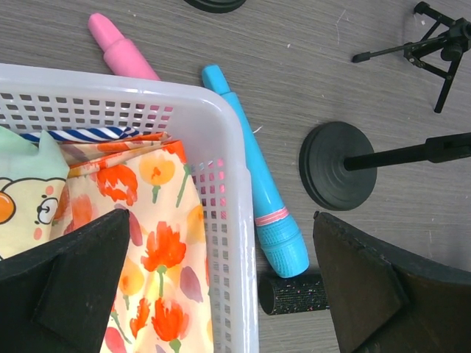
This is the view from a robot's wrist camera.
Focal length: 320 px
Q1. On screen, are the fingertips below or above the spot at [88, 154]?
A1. below

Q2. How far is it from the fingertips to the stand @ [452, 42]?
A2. 41.3 cm

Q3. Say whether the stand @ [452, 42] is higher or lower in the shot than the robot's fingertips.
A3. higher

